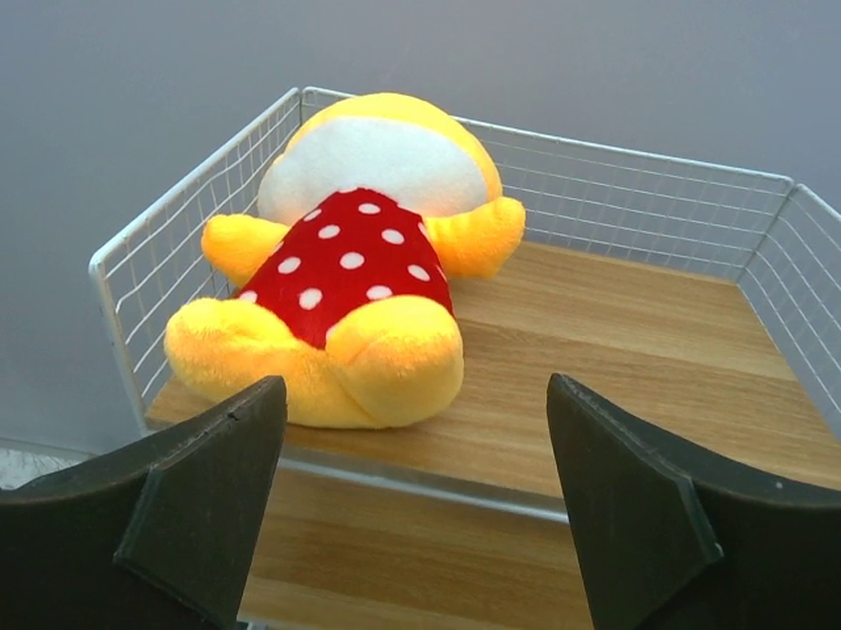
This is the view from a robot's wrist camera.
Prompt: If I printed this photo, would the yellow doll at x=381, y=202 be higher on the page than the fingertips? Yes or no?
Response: yes

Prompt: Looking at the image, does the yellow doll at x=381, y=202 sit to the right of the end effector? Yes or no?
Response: no

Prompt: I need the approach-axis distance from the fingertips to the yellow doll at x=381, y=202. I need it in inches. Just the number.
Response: 3.4

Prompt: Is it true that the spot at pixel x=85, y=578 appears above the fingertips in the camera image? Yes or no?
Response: no

